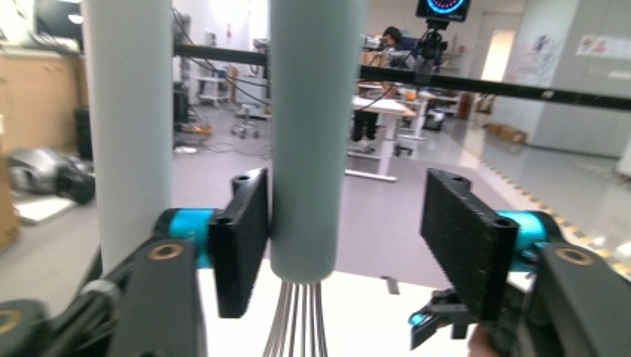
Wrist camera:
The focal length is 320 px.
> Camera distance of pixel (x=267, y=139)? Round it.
about 13 feet
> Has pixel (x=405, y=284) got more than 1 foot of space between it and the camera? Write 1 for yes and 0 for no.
1
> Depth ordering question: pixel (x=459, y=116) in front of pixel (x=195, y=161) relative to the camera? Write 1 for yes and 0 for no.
0
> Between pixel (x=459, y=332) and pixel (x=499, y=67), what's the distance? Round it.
about 19 feet
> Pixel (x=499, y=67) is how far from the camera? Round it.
about 17 feet
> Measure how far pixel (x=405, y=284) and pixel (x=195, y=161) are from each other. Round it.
about 9 feet
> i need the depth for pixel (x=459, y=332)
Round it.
about 1 foot
